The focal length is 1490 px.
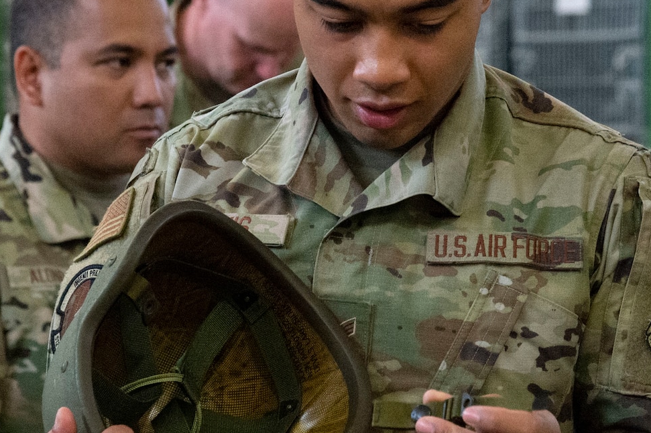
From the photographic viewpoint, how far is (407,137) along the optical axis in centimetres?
144

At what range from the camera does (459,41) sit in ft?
4.50

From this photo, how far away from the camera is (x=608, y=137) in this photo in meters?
1.45

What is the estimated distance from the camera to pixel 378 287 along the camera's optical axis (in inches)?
55.6

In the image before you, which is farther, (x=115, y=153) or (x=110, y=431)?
(x=115, y=153)

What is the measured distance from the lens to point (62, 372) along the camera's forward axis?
1328 millimetres

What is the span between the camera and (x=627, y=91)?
5252 mm

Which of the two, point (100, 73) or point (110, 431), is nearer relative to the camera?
point (110, 431)

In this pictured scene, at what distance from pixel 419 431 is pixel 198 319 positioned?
345 millimetres

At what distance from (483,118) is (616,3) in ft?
13.0

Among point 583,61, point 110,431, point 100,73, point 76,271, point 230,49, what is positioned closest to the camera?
point 110,431

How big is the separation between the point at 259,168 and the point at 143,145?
92 cm

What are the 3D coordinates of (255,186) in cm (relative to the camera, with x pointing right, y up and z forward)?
(-7, 3, 148)

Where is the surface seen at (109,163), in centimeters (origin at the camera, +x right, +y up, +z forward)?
(-34, 8, 237)

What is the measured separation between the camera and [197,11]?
3156 mm

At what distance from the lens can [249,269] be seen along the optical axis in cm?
143

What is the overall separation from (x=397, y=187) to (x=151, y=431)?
12.7 inches

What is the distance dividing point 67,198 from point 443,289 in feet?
3.37

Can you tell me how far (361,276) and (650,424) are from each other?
0.99 ft

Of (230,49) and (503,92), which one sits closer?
(503,92)

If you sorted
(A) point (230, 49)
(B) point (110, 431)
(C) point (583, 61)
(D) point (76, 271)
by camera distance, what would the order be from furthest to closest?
(C) point (583, 61) → (A) point (230, 49) → (D) point (76, 271) → (B) point (110, 431)

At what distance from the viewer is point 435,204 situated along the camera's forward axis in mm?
1426

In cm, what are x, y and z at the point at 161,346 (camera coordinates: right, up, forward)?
(-16, -12, 144)
